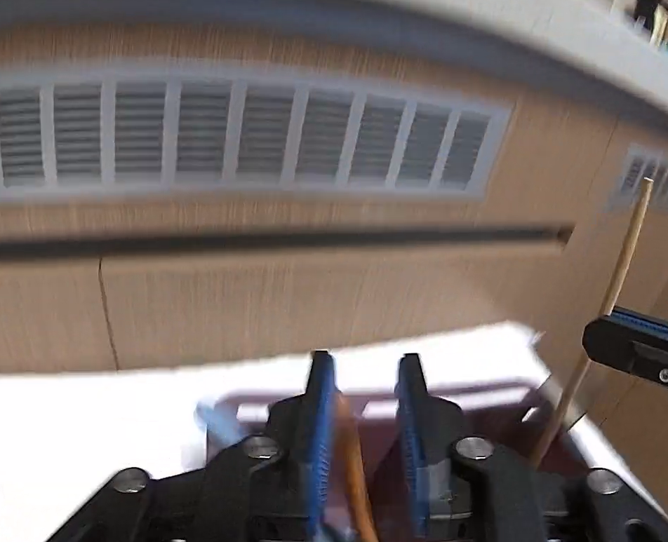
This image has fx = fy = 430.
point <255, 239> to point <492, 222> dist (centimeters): 20
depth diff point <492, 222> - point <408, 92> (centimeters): 10
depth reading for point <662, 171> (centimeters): 41
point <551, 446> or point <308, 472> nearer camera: point <308, 472>
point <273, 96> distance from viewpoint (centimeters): 23
